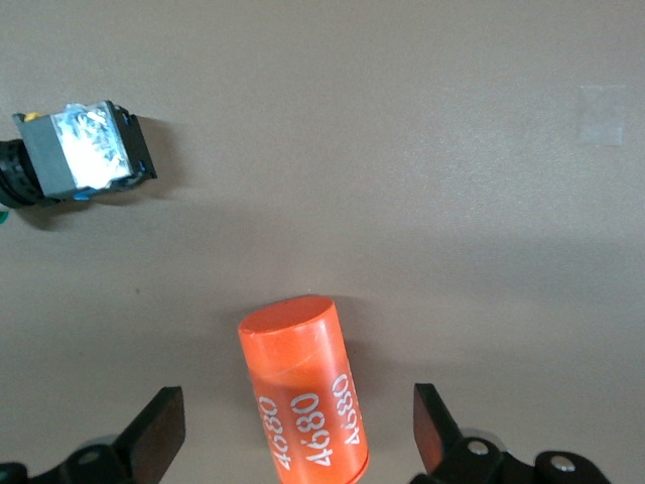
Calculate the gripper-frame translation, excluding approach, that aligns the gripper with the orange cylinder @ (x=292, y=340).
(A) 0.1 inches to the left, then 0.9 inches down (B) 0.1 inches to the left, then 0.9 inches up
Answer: B
